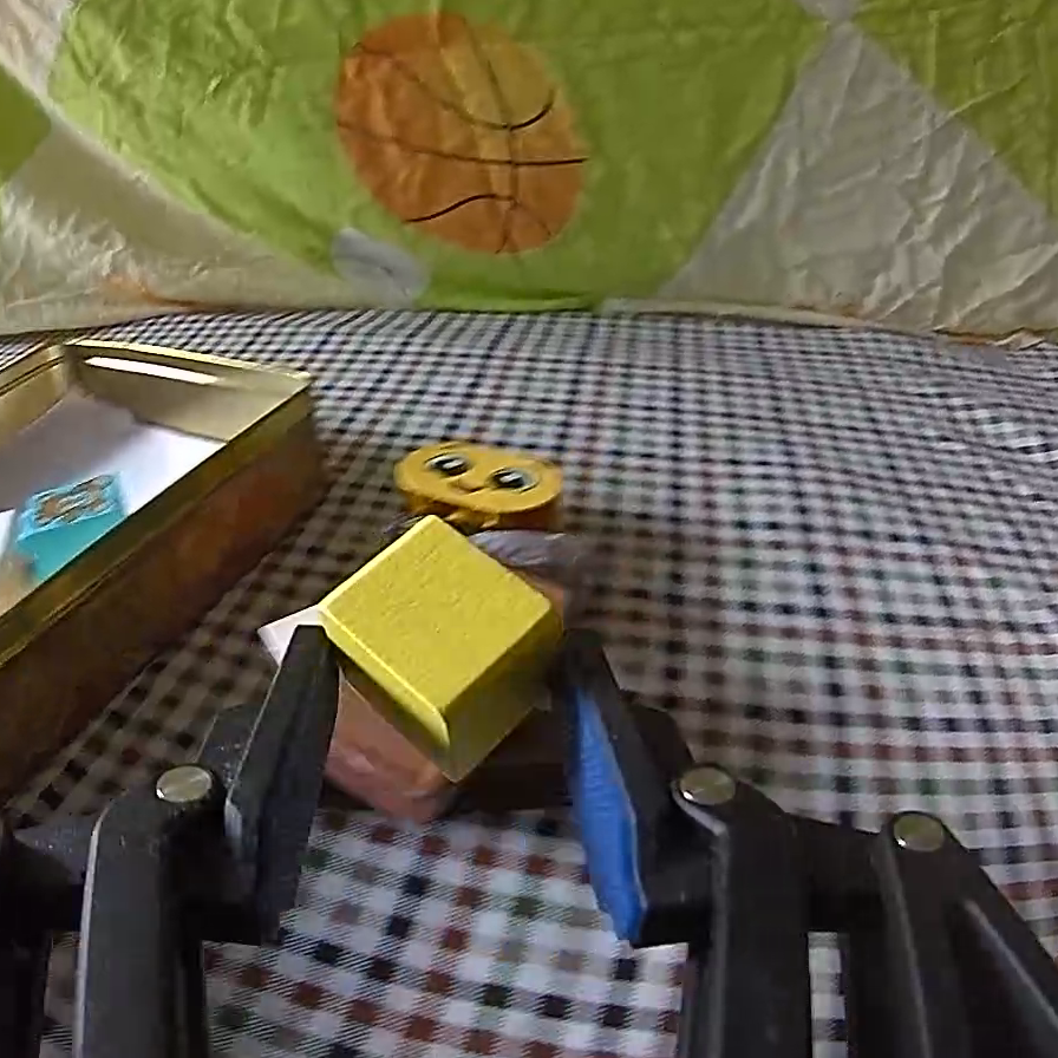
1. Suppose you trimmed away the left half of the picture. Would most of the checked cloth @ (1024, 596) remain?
yes
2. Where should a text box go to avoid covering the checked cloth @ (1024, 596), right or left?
left
